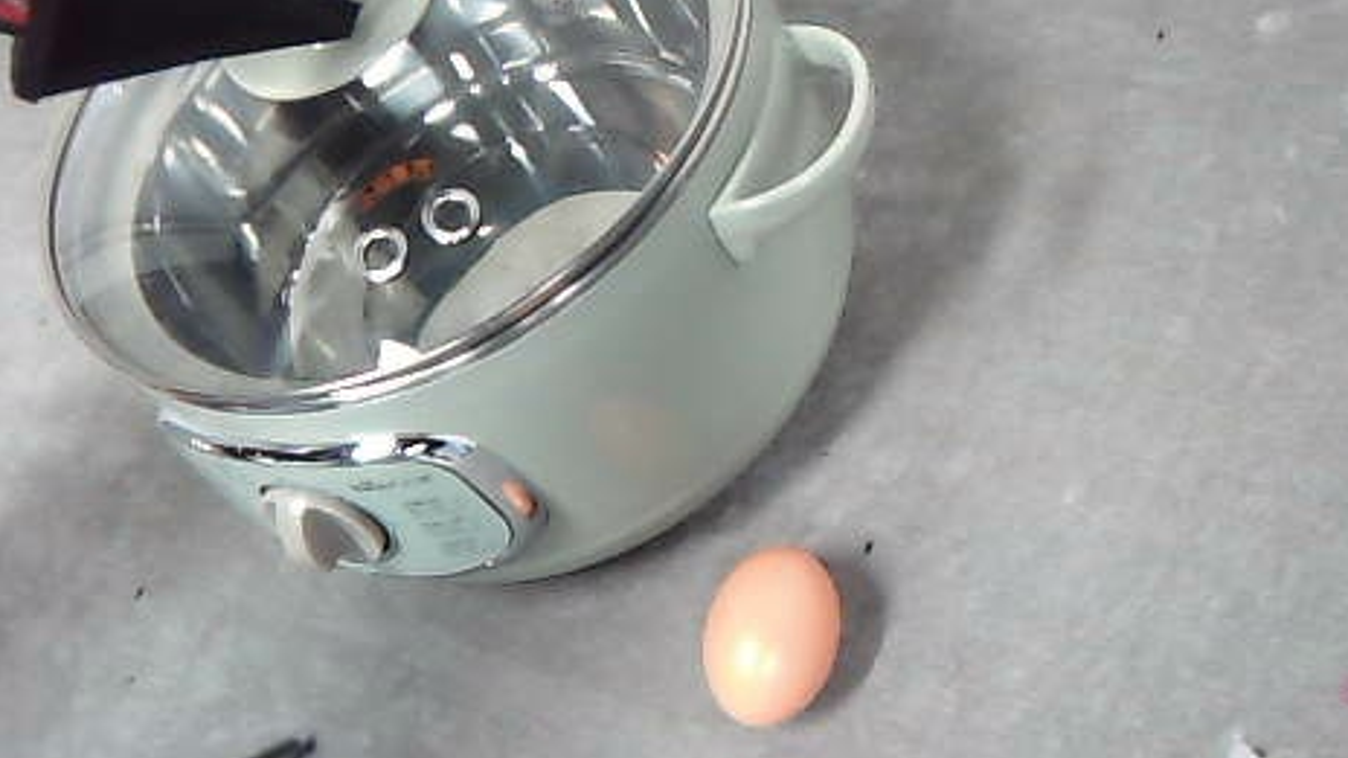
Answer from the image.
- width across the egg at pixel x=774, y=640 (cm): 4.5
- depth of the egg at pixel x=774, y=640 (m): 0.398
